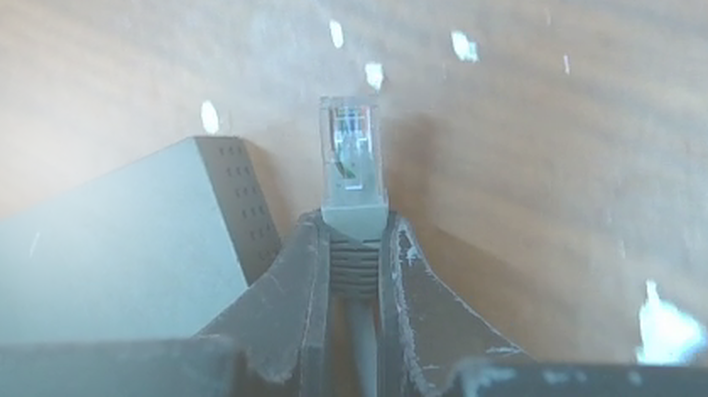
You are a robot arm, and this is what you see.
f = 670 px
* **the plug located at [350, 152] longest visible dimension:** 27 mm
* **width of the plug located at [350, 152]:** 11 mm
